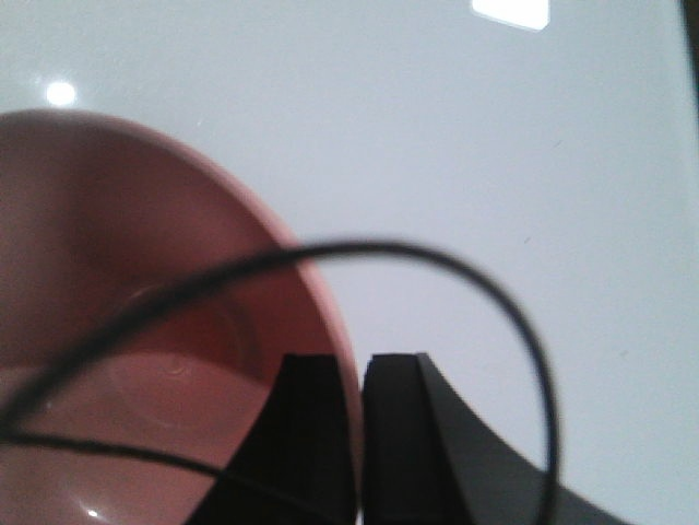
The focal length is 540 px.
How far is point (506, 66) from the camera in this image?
408mm

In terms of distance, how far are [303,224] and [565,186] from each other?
198 millimetres

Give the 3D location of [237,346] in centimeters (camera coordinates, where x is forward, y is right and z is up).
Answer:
(17.5, -3.5, -3.1)

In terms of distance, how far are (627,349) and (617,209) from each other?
103 mm

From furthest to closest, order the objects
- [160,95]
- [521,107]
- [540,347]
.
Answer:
[521,107] > [540,347] > [160,95]

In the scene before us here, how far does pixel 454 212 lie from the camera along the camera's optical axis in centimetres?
36.5

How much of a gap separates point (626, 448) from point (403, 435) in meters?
0.336

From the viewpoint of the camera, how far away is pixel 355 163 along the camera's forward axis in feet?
1.162

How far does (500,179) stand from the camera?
0.381 meters

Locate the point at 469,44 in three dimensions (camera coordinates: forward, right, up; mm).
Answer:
(403, 92, 153)

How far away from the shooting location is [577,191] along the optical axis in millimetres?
396

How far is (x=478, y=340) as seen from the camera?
0.347 meters

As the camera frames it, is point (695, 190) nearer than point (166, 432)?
No

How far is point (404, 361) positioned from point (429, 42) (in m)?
0.339

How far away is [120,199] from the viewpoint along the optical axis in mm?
155

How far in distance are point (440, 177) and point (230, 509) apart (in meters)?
0.320

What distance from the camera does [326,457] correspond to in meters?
0.079

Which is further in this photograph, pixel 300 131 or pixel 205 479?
pixel 300 131

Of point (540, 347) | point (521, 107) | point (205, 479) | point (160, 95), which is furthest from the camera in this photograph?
point (521, 107)

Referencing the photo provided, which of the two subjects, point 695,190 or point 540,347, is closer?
point 540,347

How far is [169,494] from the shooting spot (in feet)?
0.517

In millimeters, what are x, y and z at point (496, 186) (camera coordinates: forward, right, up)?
(379, 106, 44)

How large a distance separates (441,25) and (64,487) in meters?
0.371
